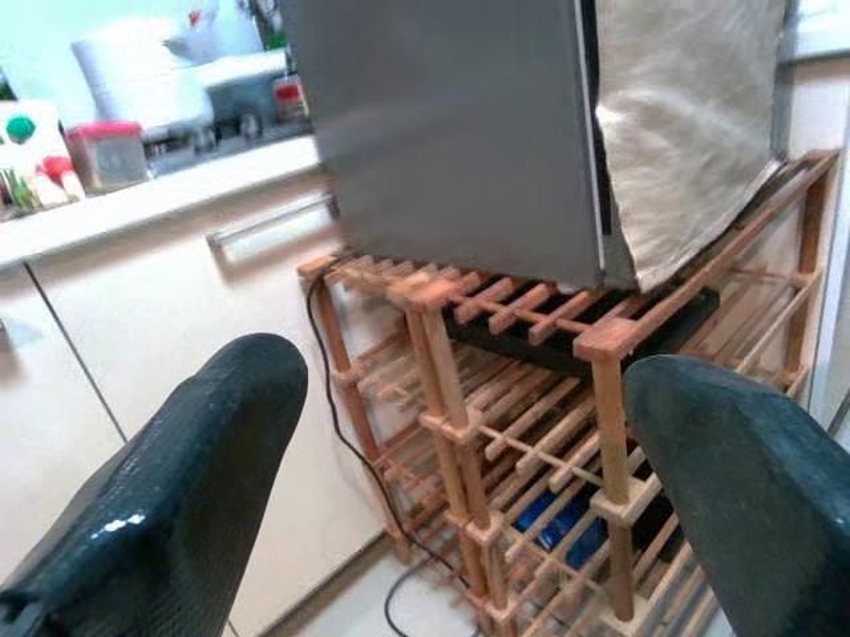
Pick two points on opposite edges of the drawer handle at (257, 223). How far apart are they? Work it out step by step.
True size ≈ 18.4 cm
Opposite edges: (209, 243), (331, 195)
Size in the image = √((331 - 209)² + (243 - 195)²) = 131 px
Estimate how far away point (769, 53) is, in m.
0.525
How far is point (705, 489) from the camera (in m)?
0.080
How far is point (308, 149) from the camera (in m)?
0.735
